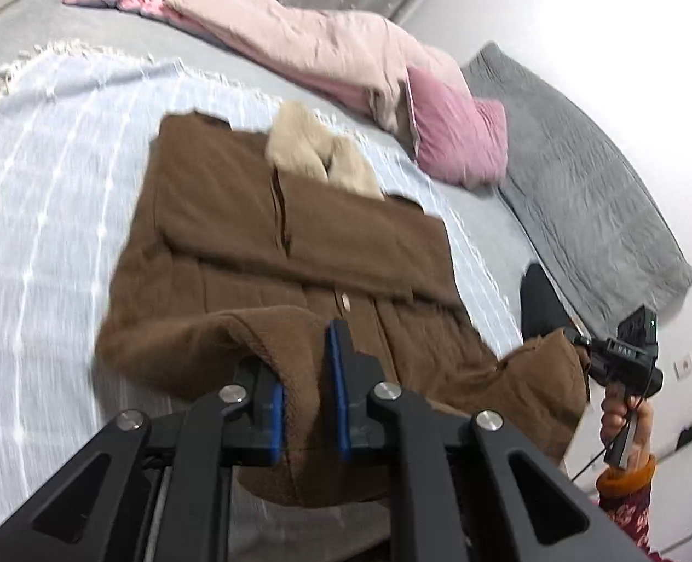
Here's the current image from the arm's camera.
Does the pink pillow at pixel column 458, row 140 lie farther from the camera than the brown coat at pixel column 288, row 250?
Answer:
yes
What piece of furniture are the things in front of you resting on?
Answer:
Bed
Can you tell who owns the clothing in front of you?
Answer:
No, I can't tell who owns it from the photo.
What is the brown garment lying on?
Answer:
A pale checked blanket
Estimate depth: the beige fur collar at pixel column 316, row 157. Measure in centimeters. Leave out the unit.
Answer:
52.3
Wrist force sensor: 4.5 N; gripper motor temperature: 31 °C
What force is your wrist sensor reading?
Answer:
My wrist force sensor is reading 4.5 N.
